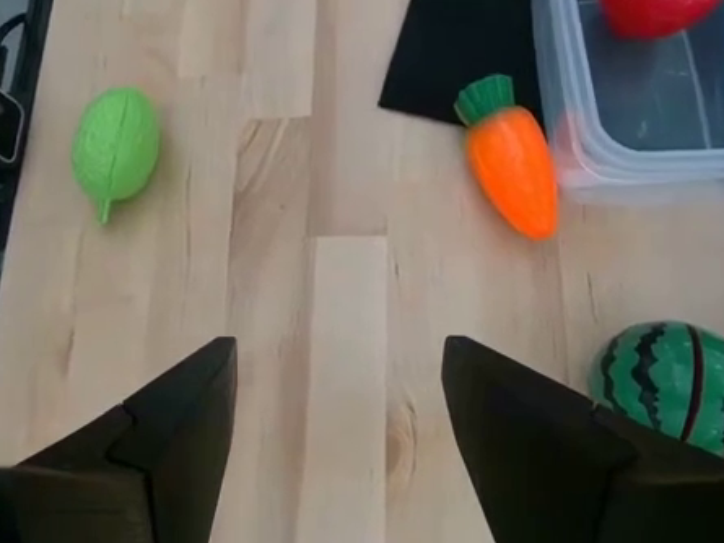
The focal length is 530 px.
How long is the toy carrot at pixel 506,147 physically?
Options: 0.088 m | 0.747 m | 0.367 m | 0.180 m
=> 0.088 m
